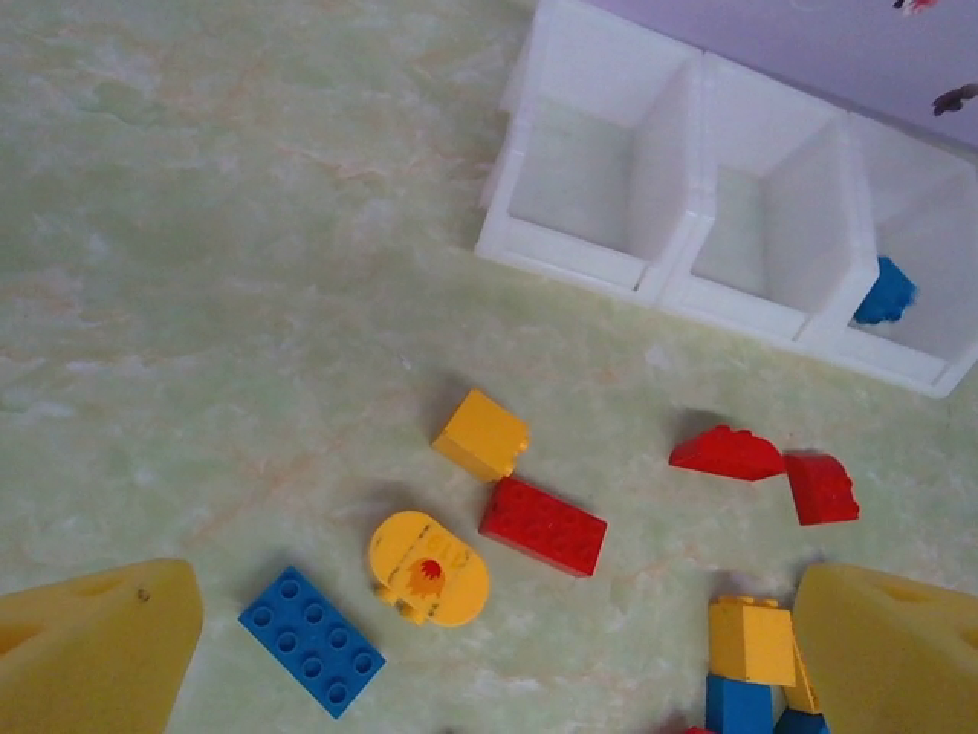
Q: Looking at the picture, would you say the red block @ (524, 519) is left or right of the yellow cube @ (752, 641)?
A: left
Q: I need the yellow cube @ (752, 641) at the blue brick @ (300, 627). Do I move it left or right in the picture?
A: left
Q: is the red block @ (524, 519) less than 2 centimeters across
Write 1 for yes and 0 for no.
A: 0
